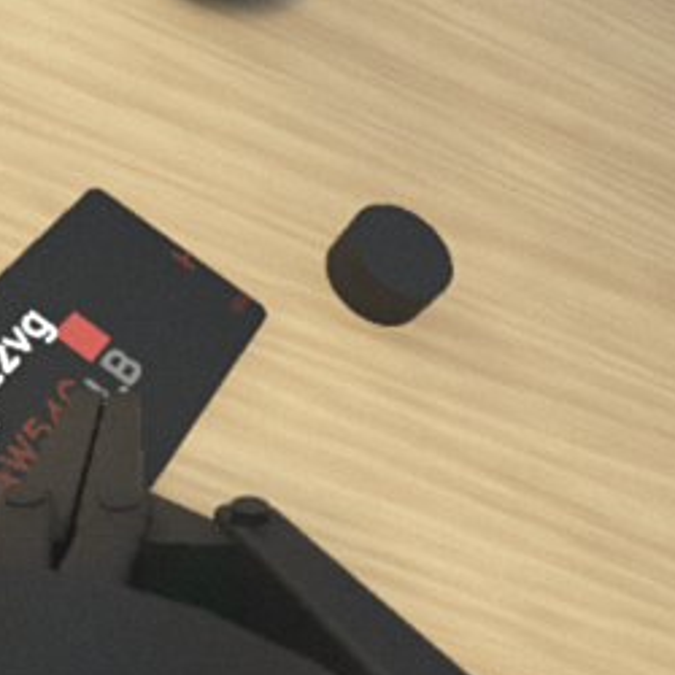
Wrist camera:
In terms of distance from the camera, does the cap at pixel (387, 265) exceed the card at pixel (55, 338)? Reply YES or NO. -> YES
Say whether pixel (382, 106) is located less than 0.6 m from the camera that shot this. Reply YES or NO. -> YES
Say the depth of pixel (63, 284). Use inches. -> About 7.1 in
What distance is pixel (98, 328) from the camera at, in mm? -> About 178 mm
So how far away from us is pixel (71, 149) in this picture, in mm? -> About 200 mm
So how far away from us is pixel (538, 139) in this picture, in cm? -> About 30.1 cm
